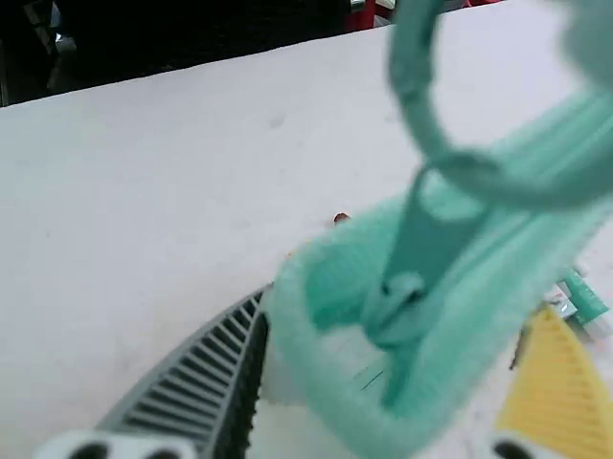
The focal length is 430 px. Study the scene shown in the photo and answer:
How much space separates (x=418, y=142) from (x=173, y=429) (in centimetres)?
32.4

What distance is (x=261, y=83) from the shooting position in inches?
16.04

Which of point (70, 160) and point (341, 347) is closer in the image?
point (341, 347)

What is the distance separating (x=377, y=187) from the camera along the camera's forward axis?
33.4cm

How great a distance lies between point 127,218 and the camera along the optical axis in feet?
1.064

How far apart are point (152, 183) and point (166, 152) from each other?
3.3 cm

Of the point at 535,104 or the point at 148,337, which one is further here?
the point at 535,104

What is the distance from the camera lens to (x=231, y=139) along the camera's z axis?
0.367 meters

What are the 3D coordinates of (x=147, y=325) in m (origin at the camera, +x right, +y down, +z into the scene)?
(-0.101, 0.061, 0.275)

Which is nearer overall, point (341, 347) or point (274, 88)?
point (341, 347)

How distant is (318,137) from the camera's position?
367mm

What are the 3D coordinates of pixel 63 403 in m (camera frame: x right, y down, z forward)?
(-0.142, 0.102, 0.254)

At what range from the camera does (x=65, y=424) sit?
0.814 feet

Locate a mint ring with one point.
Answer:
[406,86]

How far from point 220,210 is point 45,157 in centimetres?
17.1

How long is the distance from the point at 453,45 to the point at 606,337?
0.305 m

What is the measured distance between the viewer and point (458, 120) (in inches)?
14.76

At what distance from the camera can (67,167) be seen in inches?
14.13
